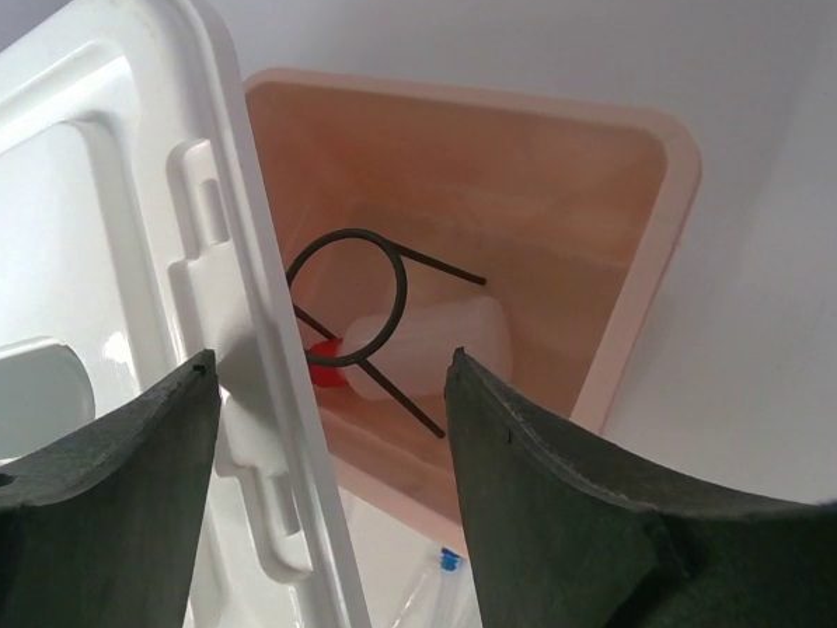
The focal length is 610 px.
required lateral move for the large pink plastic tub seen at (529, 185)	Right.
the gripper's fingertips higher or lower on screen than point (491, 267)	Lower.
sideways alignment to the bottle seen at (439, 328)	Right: 2.8 in.
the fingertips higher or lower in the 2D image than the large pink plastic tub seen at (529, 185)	Lower.
